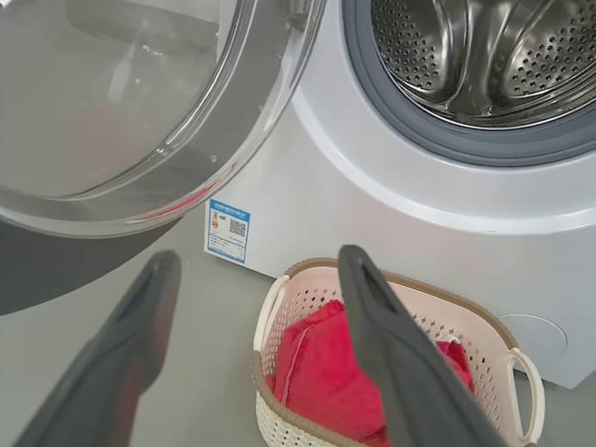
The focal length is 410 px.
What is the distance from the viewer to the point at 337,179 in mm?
476

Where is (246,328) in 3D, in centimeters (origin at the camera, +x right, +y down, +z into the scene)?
(-7.1, 14.4, 57.3)

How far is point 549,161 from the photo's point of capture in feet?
1.36

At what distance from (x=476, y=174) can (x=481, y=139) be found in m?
0.04

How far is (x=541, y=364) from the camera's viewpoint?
561 mm

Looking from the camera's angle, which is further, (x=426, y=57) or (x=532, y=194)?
(x=426, y=57)

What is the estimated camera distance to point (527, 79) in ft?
2.06

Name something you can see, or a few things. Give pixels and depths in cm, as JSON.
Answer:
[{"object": "big white front-loading washing machine", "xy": [489, 246], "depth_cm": 47.4}]

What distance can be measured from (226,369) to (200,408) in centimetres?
5.7

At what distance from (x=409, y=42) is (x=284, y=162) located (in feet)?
1.19

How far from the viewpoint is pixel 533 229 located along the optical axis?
1.478 feet

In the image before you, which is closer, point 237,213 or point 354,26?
point 354,26

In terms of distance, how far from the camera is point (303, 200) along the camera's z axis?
1.672ft

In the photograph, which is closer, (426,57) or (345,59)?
(345,59)

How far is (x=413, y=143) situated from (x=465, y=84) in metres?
0.32

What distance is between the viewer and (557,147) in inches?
15.93

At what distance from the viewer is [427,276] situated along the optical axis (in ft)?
1.72

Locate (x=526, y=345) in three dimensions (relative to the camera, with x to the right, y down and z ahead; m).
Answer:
(0.289, 0.154, 0.549)
